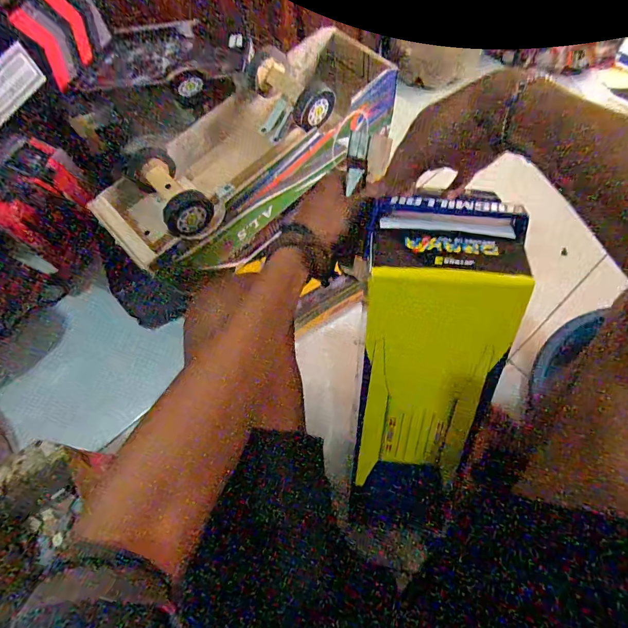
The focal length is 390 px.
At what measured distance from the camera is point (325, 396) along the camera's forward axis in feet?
2.523

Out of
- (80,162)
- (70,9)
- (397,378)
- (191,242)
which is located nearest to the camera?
(397,378)

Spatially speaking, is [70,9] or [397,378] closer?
[397,378]

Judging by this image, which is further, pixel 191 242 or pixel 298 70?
pixel 298 70

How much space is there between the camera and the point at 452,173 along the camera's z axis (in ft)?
1.302

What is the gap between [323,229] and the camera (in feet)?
2.081

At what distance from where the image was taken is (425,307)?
359 millimetres

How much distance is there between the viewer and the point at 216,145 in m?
0.564

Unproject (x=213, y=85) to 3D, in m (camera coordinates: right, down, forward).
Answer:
(-0.163, -0.370, 0.631)

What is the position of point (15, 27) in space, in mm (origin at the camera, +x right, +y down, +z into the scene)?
(-396, -381, 517)

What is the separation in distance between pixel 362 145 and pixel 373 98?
0.225ft

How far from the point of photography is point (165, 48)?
63.3 centimetres

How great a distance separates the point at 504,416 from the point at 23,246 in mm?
666

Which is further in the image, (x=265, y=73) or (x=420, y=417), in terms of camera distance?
(x=265, y=73)

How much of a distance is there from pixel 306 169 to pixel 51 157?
1.344ft

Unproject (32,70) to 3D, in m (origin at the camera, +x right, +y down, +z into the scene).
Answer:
(-0.403, -0.348, 0.558)

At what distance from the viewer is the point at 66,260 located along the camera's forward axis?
2.122 ft

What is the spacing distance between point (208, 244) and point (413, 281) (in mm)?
304

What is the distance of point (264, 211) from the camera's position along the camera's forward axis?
57.4cm

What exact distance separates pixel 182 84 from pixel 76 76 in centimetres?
16.6

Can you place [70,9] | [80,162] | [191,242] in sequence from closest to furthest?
[191,242], [70,9], [80,162]

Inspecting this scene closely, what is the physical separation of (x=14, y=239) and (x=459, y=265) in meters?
0.583

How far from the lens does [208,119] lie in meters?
0.549
